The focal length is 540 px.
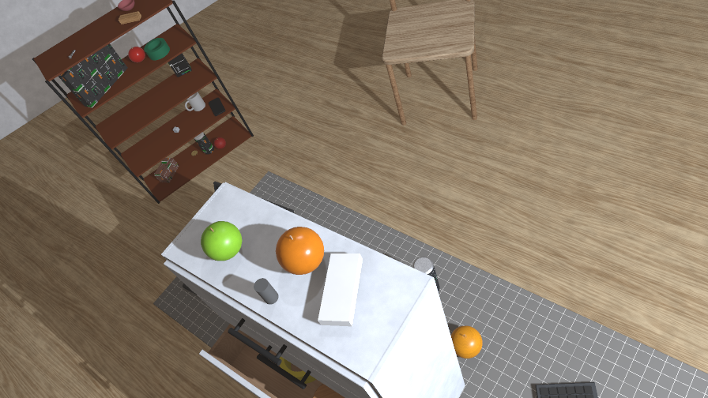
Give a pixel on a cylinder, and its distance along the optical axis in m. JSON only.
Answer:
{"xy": [265, 290], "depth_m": 0.901}

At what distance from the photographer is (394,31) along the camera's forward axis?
2.730 metres

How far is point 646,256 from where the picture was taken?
2.211 metres

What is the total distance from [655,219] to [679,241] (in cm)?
13.1

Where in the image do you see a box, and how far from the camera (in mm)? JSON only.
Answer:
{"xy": [340, 290], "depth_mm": 892}

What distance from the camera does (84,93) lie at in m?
2.526

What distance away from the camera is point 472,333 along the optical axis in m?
1.316

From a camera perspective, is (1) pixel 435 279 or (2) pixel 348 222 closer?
(1) pixel 435 279

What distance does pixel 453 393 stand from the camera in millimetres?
1245

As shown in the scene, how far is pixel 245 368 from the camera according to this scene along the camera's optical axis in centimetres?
132.7

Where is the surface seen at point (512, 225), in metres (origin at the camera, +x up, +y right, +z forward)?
(-0.119, 0.713, 2.448)

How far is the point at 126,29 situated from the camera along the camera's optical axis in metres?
2.465

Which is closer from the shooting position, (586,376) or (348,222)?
(586,376)

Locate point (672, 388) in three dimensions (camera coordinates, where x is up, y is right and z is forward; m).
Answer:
(-0.419, 0.705, 1.203)

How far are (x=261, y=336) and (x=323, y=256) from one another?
0.242m

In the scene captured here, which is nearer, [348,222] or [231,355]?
[231,355]

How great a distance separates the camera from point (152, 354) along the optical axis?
2.528 metres

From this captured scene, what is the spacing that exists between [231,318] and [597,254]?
5.586ft

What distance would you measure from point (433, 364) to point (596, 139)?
195.8 centimetres
